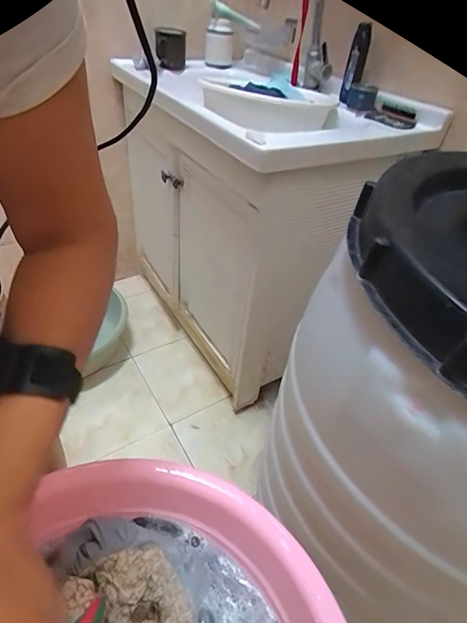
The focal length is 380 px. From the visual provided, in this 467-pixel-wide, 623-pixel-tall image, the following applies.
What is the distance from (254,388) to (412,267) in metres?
0.820

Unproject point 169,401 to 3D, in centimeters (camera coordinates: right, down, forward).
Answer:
(-20.0, 28.2, 117.8)

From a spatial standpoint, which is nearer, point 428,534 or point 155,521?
point 428,534

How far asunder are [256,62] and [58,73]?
1.059 metres

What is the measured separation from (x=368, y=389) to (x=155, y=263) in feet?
3.221

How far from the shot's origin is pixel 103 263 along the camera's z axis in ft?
1.030

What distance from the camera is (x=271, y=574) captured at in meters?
0.404

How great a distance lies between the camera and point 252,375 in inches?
42.54

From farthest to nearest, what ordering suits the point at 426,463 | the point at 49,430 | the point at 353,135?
the point at 353,135
the point at 426,463
the point at 49,430

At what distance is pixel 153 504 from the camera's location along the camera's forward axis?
444 mm

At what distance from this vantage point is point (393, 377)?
14.77 inches

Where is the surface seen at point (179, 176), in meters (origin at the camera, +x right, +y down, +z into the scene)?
(-0.135, -0.337, 0.935)

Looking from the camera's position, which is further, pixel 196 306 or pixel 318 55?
pixel 196 306

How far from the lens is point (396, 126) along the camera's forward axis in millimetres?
734

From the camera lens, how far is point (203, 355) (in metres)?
1.284

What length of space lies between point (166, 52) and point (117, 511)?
43.60 inches

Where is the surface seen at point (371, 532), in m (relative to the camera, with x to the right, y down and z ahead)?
(0.171, 0.274, 0.465)

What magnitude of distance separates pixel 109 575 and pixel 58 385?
252 millimetres

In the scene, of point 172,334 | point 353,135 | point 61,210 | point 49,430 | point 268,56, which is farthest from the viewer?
point 172,334

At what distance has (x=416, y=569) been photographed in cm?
43.7

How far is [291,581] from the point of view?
1.265ft

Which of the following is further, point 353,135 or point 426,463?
point 353,135

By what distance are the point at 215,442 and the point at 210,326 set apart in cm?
33.4
